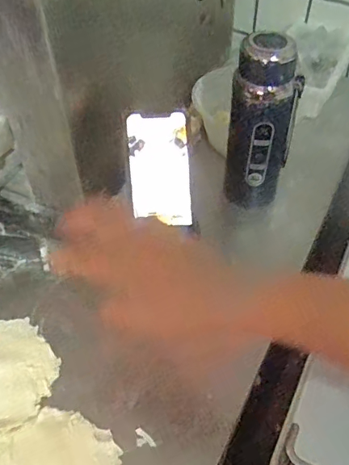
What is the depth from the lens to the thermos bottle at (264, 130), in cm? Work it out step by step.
Edge pixels: (279, 32), (237, 206)
Actual size across the view ~ 21.7 cm
Size in the image = sqrt((279 - 237)**2 + (206 - 32)**2) = 179 px
Focal length ~ 480 px
Depth = focal length * actual size / size in the image = 480 * 21.7 / 179 = 58.2 cm
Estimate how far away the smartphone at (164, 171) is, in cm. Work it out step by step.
Edge pixels: (178, 111), (186, 231)
Actual size across the view ~ 13.6 cm
Size in the image = sqrt((186 - 178)**2 + (231 - 111)**2) = 120 px
Depth = focal length * actual size / size in the image = 480 * 13.6 / 120 = 54.4 cm
